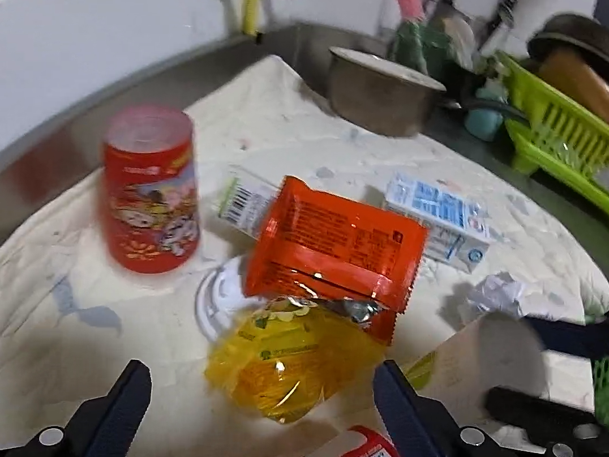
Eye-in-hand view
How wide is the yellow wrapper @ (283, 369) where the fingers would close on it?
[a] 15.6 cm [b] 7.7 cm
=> [b] 7.7 cm
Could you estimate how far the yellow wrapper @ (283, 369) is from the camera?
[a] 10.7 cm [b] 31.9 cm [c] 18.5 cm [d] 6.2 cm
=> [c] 18.5 cm
